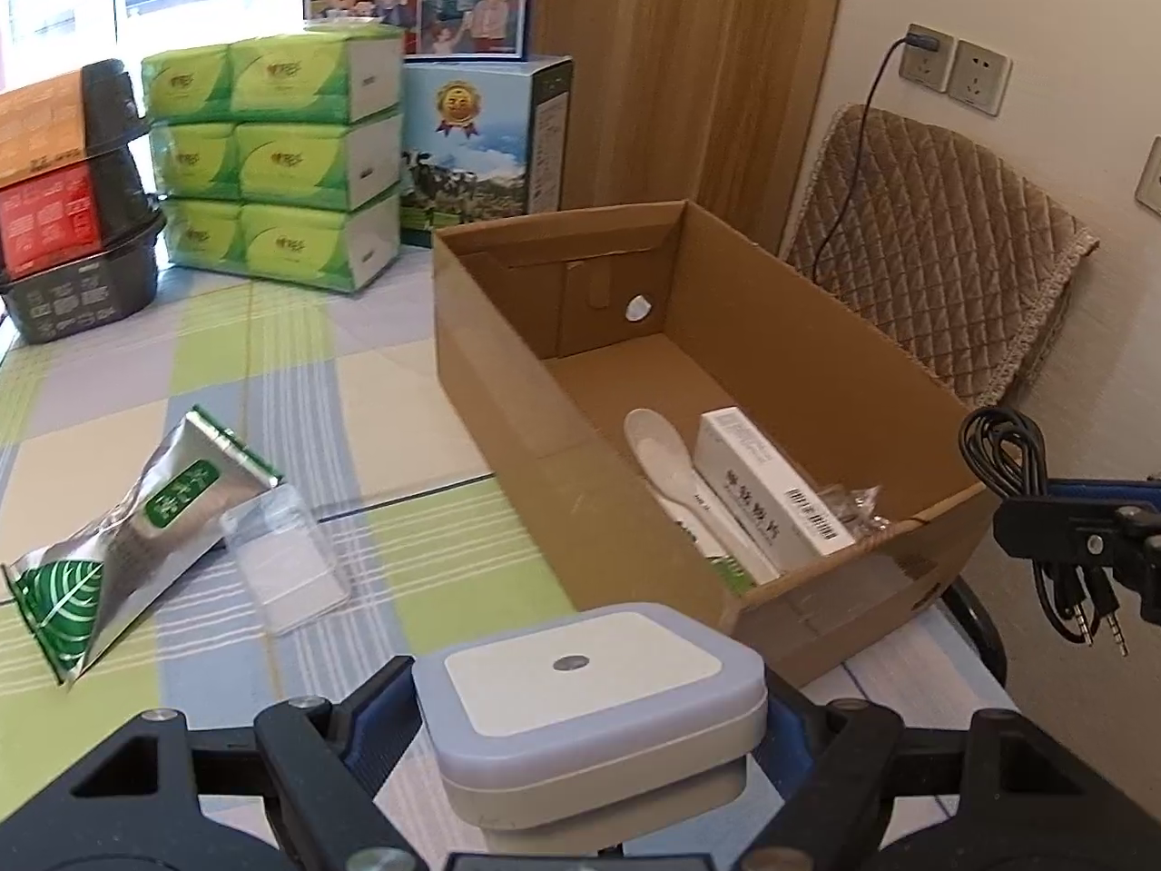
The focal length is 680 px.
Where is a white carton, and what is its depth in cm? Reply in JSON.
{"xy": [782, 513], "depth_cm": 34.8}
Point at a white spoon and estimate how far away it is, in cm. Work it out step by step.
Pixel: (656, 443)
Edge pixels: (631, 410), (746, 572)
Apparent size = sqrt((746 - 631)^2 + (572 - 410)^2) = 199 px
Physical size: about 12.1 cm
Depth = focal length * physical size / apparent size = 680 * 12.1 / 199 = 41.3 cm
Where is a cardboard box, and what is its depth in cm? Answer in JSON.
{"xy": [540, 422], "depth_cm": 33.5}
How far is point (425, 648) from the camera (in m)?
0.35
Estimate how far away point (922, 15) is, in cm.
64.3
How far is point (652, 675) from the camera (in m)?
0.12
